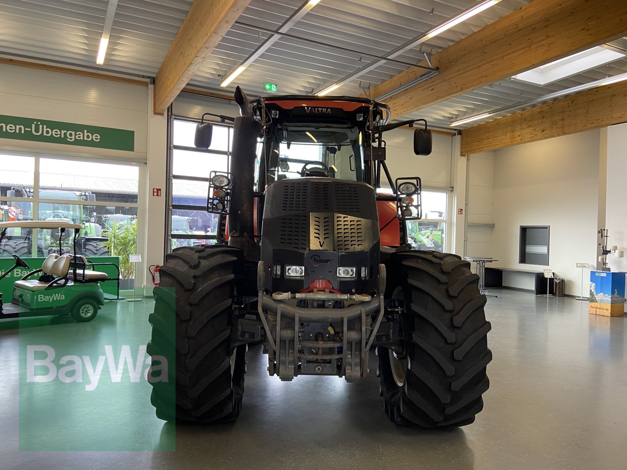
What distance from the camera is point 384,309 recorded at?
325 cm

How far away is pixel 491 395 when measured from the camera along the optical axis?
14.1ft

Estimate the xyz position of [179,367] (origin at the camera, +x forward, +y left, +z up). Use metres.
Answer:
(3.04, 0.90, -0.89)

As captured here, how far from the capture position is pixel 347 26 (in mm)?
7992

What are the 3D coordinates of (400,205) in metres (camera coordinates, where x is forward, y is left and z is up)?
(4.33, -0.83, 0.28)

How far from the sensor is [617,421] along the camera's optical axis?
12.2 feet

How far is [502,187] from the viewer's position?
15812mm

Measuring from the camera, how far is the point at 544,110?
12.0 metres

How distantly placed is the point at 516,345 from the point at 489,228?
10449 mm

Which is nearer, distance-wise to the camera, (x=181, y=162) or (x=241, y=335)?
(x=241, y=335)

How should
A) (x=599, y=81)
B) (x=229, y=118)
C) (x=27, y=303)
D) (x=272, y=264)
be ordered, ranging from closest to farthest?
1. (x=272, y=264)
2. (x=229, y=118)
3. (x=27, y=303)
4. (x=599, y=81)

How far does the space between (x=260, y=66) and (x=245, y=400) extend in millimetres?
7985

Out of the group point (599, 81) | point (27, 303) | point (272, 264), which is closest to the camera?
point (272, 264)

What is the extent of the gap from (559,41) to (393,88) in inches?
152

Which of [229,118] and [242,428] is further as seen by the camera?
[229,118]

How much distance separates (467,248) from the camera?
1573cm

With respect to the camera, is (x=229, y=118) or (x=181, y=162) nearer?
(x=229, y=118)

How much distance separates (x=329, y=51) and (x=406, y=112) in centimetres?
244

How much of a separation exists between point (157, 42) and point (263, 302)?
7551 millimetres

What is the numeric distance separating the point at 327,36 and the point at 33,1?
4860 mm

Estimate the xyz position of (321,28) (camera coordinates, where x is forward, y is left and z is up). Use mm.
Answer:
(8078, -143, 3690)

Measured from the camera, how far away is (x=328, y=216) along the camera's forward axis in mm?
3098

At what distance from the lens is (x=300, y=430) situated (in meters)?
3.32
